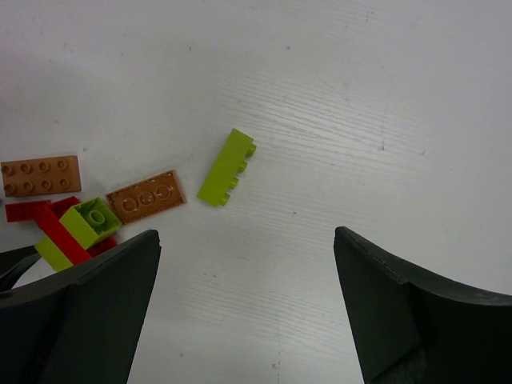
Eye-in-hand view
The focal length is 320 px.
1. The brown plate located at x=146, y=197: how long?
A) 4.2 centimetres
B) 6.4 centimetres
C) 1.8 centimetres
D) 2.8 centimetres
B) 6.4 centimetres
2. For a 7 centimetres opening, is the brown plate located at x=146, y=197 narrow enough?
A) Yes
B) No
A) Yes
